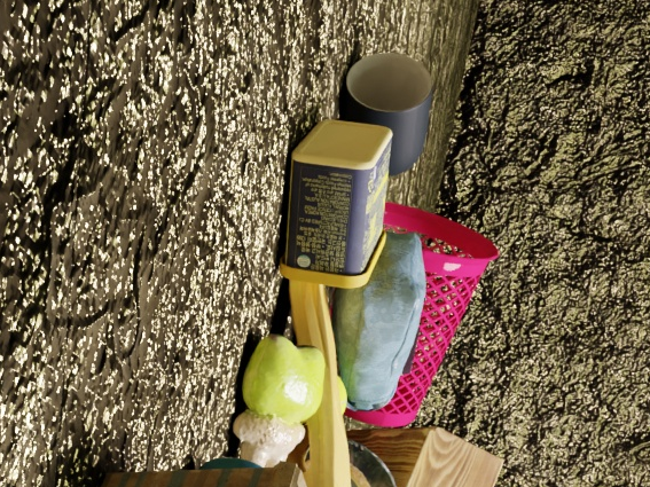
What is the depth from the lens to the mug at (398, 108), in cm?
106.9
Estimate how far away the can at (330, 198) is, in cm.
89.8
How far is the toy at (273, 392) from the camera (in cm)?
84.8
